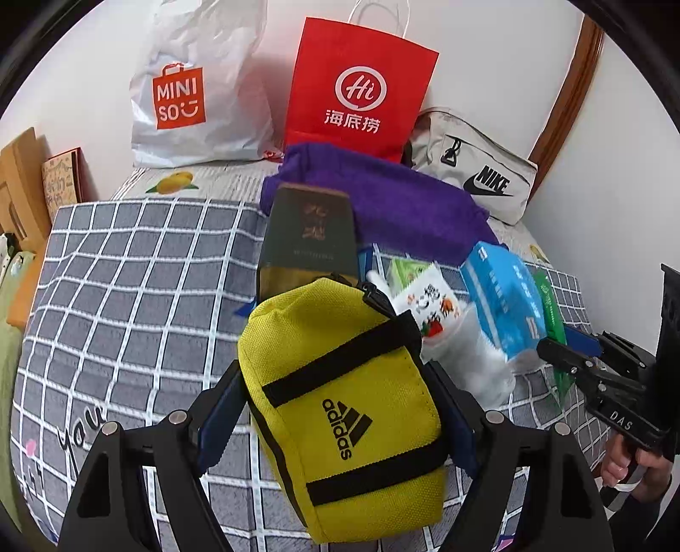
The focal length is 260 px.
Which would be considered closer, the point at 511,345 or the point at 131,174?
the point at 511,345

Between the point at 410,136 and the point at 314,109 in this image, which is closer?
the point at 314,109

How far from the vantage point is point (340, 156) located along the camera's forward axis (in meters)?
0.413

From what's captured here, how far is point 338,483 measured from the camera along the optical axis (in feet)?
0.252

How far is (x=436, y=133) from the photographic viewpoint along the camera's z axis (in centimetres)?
41.9

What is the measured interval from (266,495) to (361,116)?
51.0cm

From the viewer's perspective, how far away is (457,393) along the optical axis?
0.276 feet

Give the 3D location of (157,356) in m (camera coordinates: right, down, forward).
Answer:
(-0.144, 0.049, 0.171)

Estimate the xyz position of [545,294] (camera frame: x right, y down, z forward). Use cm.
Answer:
(17.8, -0.1, 17.0)

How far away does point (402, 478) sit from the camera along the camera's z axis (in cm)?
7.2

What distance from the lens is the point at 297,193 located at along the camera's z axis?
0.241 m

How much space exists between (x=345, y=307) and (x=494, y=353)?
18.1cm

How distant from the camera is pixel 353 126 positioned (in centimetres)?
38.9

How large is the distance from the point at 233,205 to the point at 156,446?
0.909ft

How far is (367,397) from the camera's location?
8.9cm

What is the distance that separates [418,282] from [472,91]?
583 mm

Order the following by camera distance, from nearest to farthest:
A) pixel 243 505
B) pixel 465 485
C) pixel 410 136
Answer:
pixel 243 505
pixel 465 485
pixel 410 136

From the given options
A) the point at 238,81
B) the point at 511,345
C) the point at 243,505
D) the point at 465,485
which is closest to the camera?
the point at 243,505

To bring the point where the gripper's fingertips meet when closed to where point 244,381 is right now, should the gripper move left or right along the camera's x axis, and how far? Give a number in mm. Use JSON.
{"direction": "left", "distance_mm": 38}

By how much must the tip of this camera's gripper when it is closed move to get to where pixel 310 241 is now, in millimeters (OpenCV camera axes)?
(-19, -77, 73)

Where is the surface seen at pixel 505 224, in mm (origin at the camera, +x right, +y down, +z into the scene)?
(401, -167, 509)

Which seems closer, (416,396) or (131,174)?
(416,396)

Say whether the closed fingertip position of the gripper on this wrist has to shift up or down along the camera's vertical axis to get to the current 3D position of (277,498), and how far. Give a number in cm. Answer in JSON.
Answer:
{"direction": "down", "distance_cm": 9.8}

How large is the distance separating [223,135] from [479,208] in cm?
44.8

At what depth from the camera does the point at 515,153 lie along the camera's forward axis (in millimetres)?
422

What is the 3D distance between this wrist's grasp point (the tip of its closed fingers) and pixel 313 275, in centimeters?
7.9

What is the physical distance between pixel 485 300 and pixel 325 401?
26.0 cm
